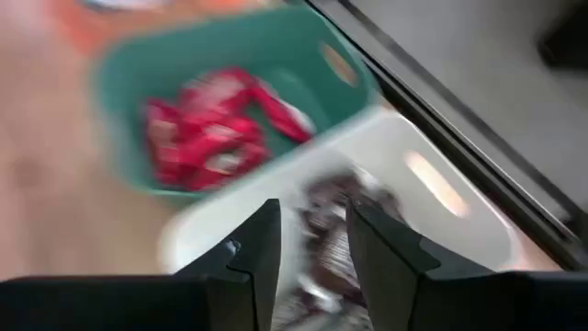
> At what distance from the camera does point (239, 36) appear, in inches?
11.2in.
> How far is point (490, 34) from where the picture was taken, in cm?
183.1cm.
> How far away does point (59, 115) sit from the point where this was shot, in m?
0.287m.
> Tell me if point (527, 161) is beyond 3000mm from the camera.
No.
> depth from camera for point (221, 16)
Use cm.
26.3cm.
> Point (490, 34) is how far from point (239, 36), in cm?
211.2cm.
